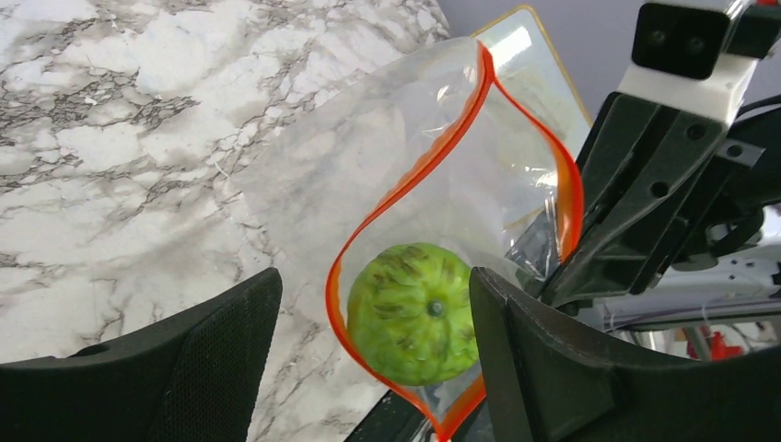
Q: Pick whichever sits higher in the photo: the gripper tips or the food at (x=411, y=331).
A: the gripper tips
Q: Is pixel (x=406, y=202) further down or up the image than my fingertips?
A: up
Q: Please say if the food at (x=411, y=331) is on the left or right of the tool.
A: right
